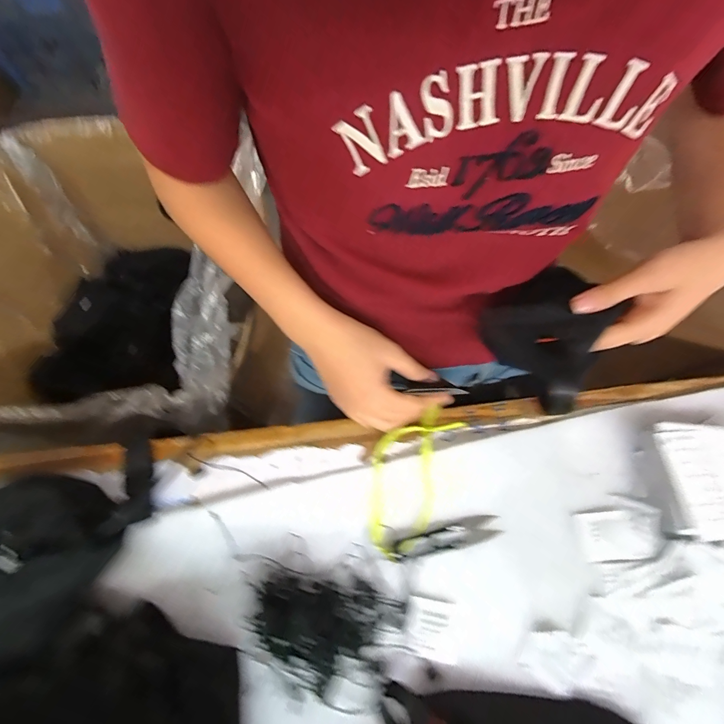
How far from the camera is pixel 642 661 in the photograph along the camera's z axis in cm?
30.1

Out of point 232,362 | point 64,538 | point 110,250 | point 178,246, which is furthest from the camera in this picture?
point 178,246

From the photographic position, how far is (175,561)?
0.301m

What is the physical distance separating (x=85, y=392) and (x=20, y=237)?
36.1 centimetres

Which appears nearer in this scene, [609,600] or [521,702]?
[521,702]

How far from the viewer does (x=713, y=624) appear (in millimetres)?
299

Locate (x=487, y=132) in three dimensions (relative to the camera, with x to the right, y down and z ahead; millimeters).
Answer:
(70, -128, 190)

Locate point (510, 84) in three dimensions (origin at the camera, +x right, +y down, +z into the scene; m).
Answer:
(0.077, -0.145, 0.177)

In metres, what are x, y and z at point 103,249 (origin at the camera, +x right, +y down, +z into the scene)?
(-0.724, -0.314, 0.928)

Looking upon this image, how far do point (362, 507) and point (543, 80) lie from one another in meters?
0.333

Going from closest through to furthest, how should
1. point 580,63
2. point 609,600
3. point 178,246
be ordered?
point 580,63, point 609,600, point 178,246

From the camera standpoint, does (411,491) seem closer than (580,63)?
No

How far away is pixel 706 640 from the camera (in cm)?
29.9

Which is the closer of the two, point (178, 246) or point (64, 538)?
point (64, 538)

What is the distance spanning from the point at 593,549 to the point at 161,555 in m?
0.393

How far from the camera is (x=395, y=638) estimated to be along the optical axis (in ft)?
0.977

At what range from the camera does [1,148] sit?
0.663 meters

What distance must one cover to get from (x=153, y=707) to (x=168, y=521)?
0.126 metres

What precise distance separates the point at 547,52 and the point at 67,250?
1.055 m

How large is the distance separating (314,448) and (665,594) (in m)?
0.334

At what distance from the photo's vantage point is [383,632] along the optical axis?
0.299m

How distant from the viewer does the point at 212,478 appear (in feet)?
1.091

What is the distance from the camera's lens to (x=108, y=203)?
0.850 meters
